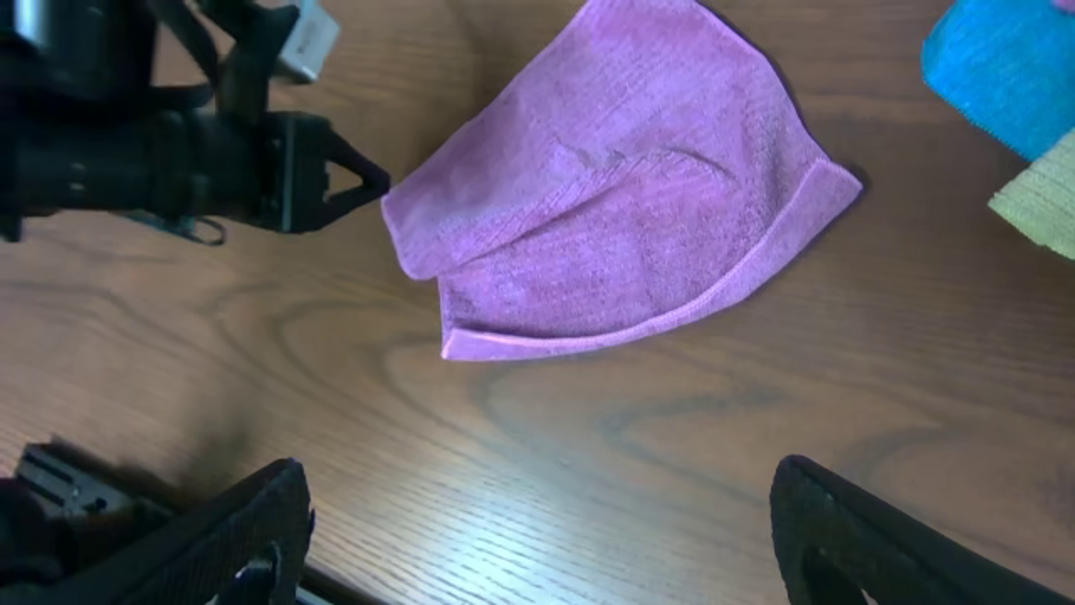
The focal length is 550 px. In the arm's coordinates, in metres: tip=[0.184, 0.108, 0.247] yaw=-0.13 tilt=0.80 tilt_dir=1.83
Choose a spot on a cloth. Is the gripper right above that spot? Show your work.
Cloth: pixel (635, 185)
Spot straight below the gripper: (688, 477)
Offset right in the image ≈ -0.022 m
Offset up in the image ≈ 0.195 m
Image right, in the arm's axes = (cos(yaw), sin(yaw)) = (cos(-0.13), sin(-0.13)) = (0.992, -0.130)
Image up, in the arm's axes = (-sin(yaw), cos(yaw)) = (0.130, 0.992)
Move = offset right · image right + offset up · image up = -0.022 · (0.992, -0.130) + 0.195 · (0.130, 0.992) = (0.004, 0.196) m
Goal = tip + move = (0.184, 0.108) + (0.004, 0.196) = (0.188, 0.304) m
Length of the move = √(0.004² + 0.196²) = 0.196 m
Lined up (within 0.02 m)? 0.196 ≥ 0.02, so no
